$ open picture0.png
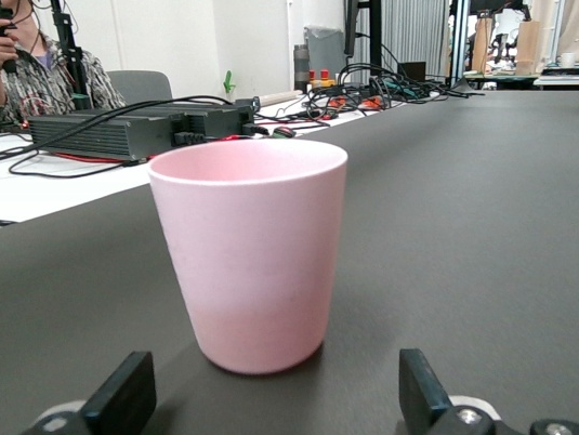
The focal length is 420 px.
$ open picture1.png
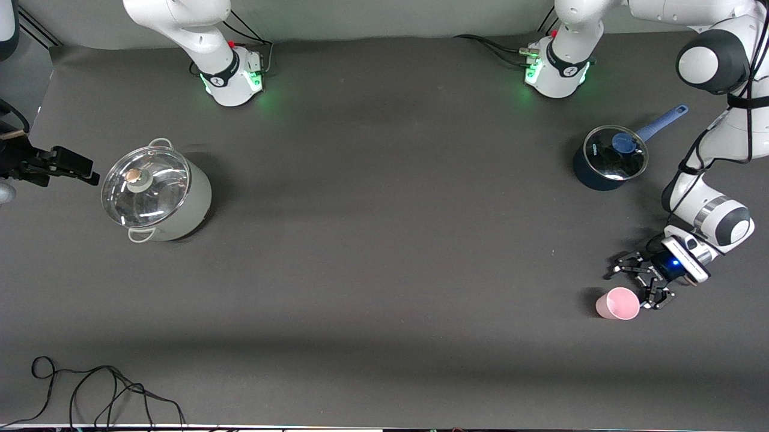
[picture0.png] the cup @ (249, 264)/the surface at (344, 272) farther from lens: surface at (344, 272)
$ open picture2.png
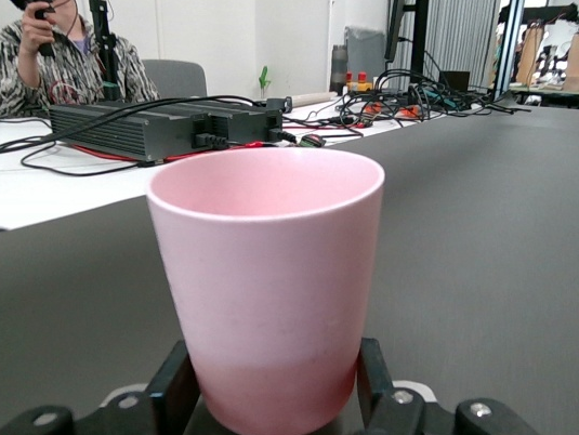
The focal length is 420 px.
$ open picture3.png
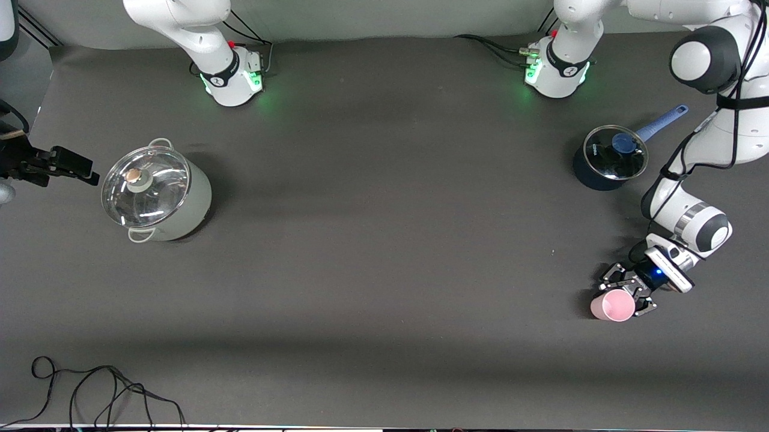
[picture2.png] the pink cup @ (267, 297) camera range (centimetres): 10
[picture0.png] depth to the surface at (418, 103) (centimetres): 120
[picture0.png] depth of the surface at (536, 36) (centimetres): 268
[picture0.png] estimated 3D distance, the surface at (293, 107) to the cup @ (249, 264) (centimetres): 119
